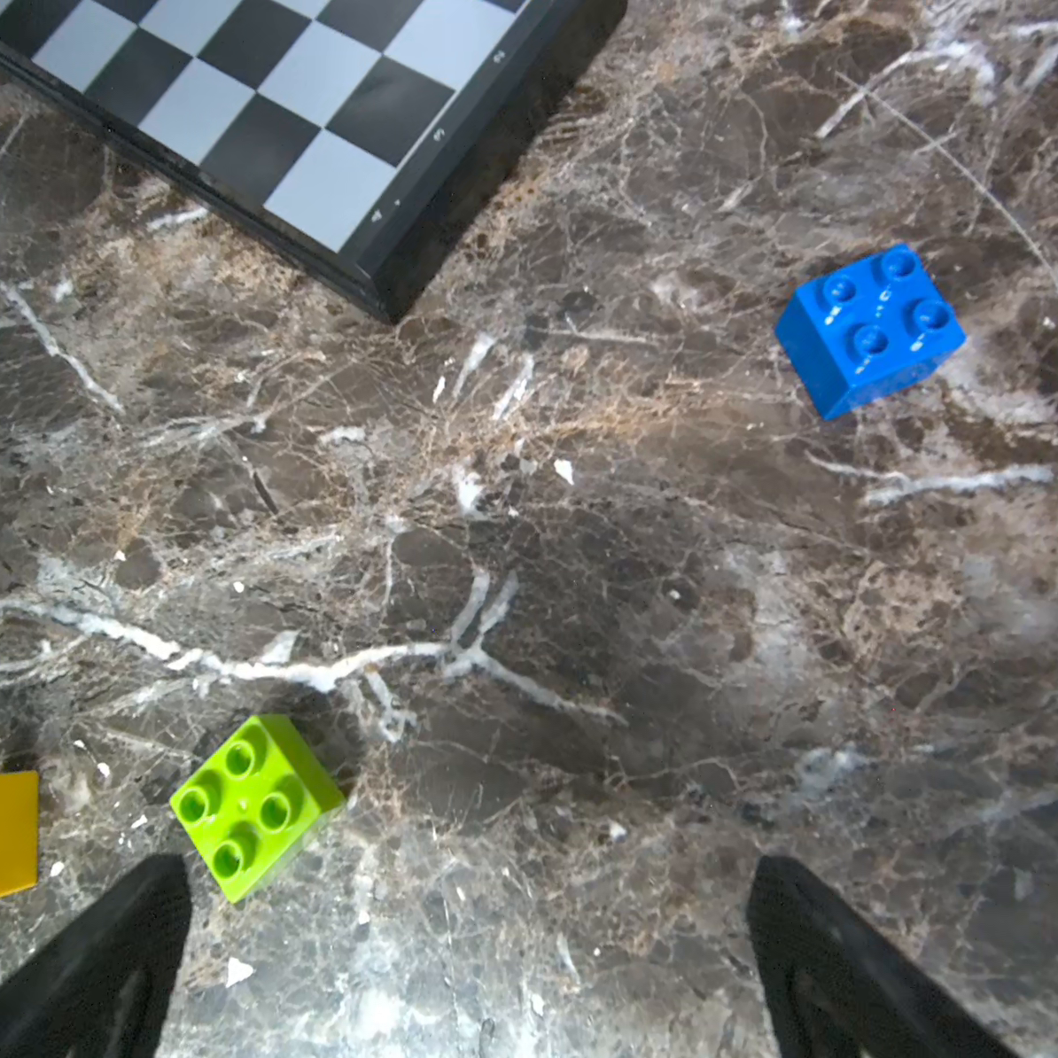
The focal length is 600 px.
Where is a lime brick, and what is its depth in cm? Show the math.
Position in the image: (256, 797)
Opposite edges: (217, 751), (292, 856)
Apparent size = sqrt((292 - 217)^2 + (856 - 751)^2) = 129 px
Actual size ≈ 3.2 cm
Distance from the camera = focal length * actual size / apparent size = 600 * 3.2 / 129 = 14.9 cm
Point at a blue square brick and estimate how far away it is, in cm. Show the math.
Position in the image: (871, 329)
Opposite edges: (837, 271), (900, 389)
Apparent size = sqrt((900 - 837)^2 + (389 - 271)^2) = 134 px
Actual size ≈ 3.5 cm
Distance from the camera = focal length * actual size / apparent size = 600 * 3.5 / 134 = 15.7 cm
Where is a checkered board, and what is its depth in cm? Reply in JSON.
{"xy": [298, 99], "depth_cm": 20.2}
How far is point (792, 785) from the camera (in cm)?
15.7
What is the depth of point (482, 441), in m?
0.194
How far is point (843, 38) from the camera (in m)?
0.207
